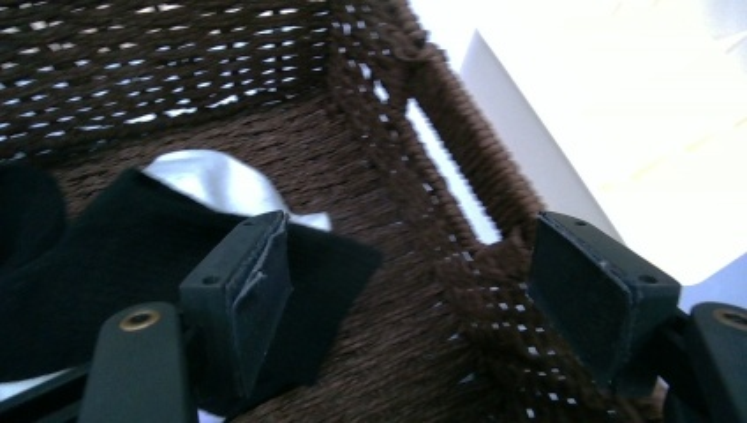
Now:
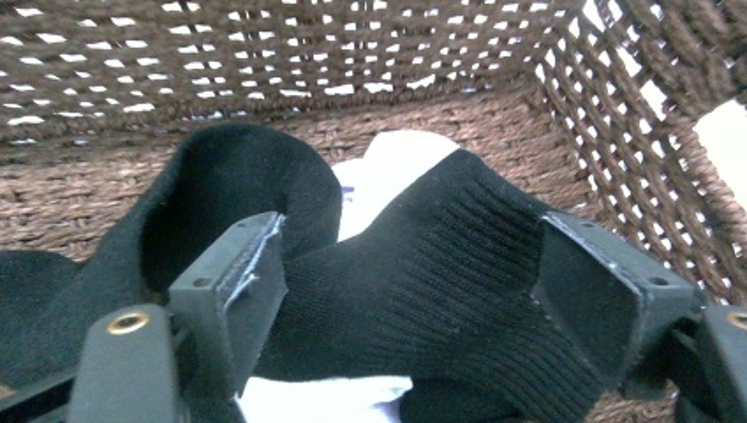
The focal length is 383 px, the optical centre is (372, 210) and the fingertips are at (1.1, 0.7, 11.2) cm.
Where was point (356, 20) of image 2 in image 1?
[112, 60]
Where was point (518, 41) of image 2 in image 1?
[293, 56]
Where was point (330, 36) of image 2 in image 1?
[94, 76]
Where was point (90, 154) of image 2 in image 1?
out of view
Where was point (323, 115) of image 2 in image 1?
[126, 143]
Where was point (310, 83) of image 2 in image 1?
[107, 117]
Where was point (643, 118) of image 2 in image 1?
[381, 112]
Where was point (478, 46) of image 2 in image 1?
[254, 65]
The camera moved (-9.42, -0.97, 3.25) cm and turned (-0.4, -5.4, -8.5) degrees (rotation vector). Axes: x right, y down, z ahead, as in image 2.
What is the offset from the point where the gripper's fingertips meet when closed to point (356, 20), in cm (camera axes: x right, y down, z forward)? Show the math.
In image 1: (112, 60)
Lens distortion: small
With the camera's turn undone = (112, 60) rotated by (0.4, 5.4, 8.5) degrees = (184, 33)
Disparity in x = 184 - 356 = -172 px
Pixels from centre = 184 - 372 = -188 px
Depth = (focal length * move right - pixels from centre * move ahead) / disparity = (383 * (-9.42) - (-188) * 3.25) / (-172) = (-3607.86 - (-611)) / (-172) = -2996.86 / (-172) = 17.4 cm
Right of the camera = (x - centre x) * depth / focal length = (356 - 372) * 17.4 / 383 = -0.7 cm
Down from the camera = (y - centre y) * depth / focal length = (20 - 210) * 17.4 / 383 = -8.6 cm
From the fingertips = (right, down, depth) - fingertips = (-0.7, -8.6, 17.4) - (1.1, 0.7, 11.2) = (-1.8, -9.3, 6.2) cm
Between the fingers? no
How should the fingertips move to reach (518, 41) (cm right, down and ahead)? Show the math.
In image 1: (293, 56)
Lens distortion: small
With the camera's turn undone = (293, 56) rotated by (0.4, 5.4, 8.5) degrees = (353, 48)
Disparity in x = 353 - 518 = -165 px
Pixels from centre = 353 - 372 = -19 px
Depth = (focal length * move right - pixels from centre * move ahead) / disparity = (383 * (-9.42) - (-19) * 3.25) / (-165) = (-3607.86 - (-61.75)) / (-165) = -3546.11 / (-165) = 21.5 cm
Right of the camera: about 8.3 cm
Down from the camera: about -9.6 cm
From the fingertips = (right, down, depth) - fingertips = (8.3, -9.6, 21.5) - (1.1, 0.7, 11.2) = (7.2, -10.3, 10.3) cm
Between the fingers? no
